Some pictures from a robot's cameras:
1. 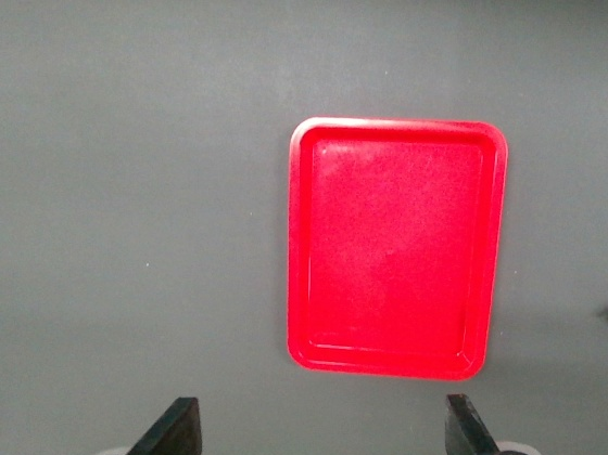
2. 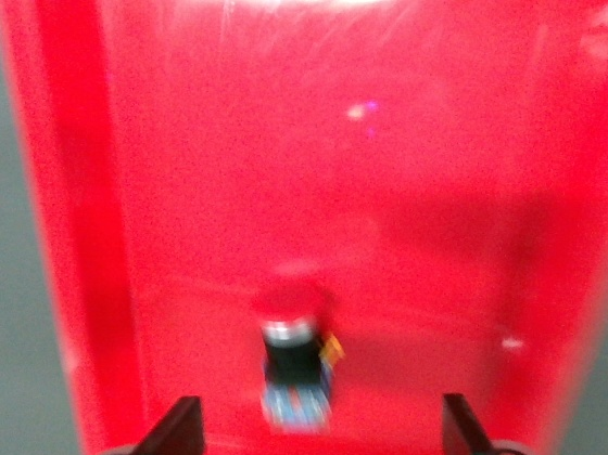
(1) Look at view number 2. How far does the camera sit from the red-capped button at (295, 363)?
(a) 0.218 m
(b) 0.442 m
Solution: a
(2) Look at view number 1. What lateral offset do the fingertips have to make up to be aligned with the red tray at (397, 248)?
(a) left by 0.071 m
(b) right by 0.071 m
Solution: b
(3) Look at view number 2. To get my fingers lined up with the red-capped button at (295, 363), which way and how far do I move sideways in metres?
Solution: left by 0.018 m
